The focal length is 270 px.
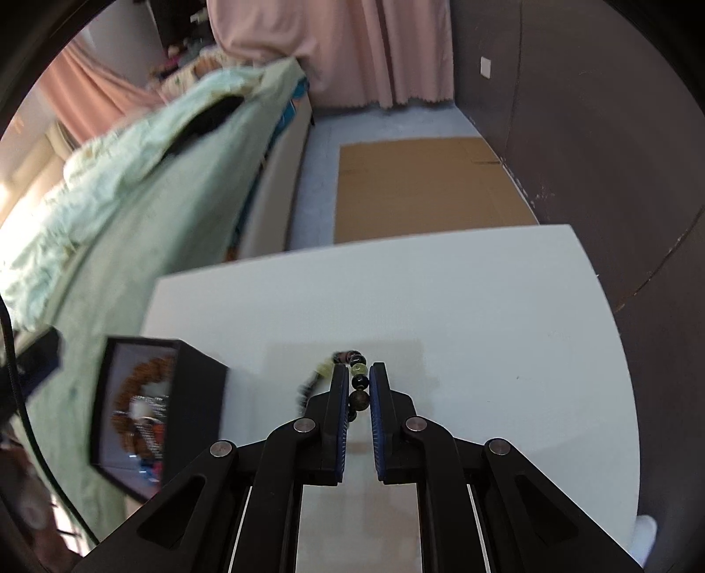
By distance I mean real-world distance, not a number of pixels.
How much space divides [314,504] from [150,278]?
0.31 meters

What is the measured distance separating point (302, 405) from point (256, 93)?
32.67 inches

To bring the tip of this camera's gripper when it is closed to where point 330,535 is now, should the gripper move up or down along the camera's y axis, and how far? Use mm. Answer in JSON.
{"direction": "down", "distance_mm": 110}

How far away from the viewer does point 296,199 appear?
950 millimetres

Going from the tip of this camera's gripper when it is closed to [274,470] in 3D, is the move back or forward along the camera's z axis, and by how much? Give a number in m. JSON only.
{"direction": "back", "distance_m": 0.073}

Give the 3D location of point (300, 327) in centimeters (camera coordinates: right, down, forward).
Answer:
(-4.2, 1.8, 19.8)

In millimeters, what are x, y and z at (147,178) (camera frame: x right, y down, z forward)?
(-483, -289, 439)

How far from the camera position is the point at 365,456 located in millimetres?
149

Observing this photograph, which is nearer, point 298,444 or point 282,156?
point 298,444

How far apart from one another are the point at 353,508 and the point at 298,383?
9.3 centimetres

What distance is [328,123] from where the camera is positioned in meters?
1.24

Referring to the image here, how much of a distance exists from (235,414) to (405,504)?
0.13 m

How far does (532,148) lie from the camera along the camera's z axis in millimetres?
624

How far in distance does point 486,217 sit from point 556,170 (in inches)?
11.14

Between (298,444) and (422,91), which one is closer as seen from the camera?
(298,444)

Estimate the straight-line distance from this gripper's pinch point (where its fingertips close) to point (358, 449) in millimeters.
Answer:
58

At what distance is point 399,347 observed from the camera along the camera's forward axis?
17.8 centimetres

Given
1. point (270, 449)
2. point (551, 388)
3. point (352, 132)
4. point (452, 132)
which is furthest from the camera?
point (352, 132)

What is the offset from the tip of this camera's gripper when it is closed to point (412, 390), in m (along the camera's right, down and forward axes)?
(0.034, 0.018, 0.034)

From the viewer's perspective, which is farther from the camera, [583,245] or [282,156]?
[282,156]

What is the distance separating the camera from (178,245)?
1.005 feet

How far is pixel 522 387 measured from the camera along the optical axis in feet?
0.48

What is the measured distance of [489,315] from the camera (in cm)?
17.5

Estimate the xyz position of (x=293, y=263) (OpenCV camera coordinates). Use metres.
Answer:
(-0.054, -0.034, 0.228)

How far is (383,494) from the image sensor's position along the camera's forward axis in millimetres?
135

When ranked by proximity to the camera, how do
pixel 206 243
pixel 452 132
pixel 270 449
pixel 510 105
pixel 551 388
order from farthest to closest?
pixel 452 132
pixel 510 105
pixel 206 243
pixel 551 388
pixel 270 449

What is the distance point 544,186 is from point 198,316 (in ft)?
2.96
